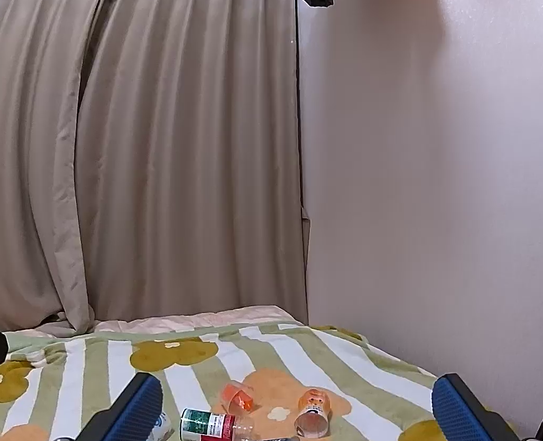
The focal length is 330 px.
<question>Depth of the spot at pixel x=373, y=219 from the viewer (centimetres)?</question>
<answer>~104.3 cm</answer>
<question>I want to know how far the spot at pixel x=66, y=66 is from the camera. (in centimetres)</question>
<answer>~99.9 cm</answer>
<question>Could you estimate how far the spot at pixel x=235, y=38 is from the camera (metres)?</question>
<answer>~1.401 m</answer>
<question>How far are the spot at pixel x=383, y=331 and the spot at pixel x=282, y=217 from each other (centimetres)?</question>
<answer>~68.0 cm</answer>
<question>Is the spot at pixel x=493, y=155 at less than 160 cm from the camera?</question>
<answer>yes</answer>
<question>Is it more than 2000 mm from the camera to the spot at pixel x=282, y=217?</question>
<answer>no</answer>
